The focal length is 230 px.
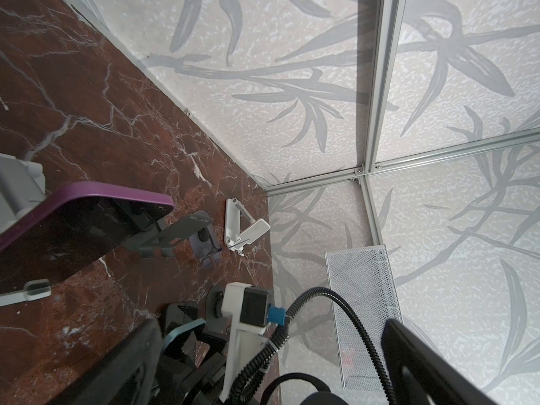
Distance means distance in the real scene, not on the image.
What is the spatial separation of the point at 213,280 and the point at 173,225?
224 millimetres

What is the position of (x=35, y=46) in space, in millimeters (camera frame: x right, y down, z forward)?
(-239, -149, 233)

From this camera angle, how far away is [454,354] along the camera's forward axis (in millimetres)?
630

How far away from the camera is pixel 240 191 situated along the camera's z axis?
2.134ft

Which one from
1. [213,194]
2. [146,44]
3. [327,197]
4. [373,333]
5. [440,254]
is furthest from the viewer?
[327,197]

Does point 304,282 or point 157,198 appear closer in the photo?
point 157,198

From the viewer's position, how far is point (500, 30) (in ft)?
1.314

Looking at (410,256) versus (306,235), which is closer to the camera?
(410,256)

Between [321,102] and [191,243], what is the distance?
40.5 cm

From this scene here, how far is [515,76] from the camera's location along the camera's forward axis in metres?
0.500

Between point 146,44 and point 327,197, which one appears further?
point 327,197

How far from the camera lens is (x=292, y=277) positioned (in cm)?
82.8

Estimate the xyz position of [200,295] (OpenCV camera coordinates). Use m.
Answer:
(-0.126, 0.157, 0.412)

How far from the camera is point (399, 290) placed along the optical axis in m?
0.709

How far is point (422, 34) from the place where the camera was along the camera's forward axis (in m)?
0.394

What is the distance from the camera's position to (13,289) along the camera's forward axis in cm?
17.0

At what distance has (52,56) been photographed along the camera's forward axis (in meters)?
0.246

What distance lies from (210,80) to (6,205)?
365 mm

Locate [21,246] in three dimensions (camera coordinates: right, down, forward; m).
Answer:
(-0.134, 0.022, 0.123)

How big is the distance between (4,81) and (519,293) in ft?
3.507

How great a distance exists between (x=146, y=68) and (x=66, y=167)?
0.244 m

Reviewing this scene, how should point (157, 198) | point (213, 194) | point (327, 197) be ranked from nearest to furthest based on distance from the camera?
point (157, 198)
point (213, 194)
point (327, 197)

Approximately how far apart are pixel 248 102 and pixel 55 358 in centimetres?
47.7
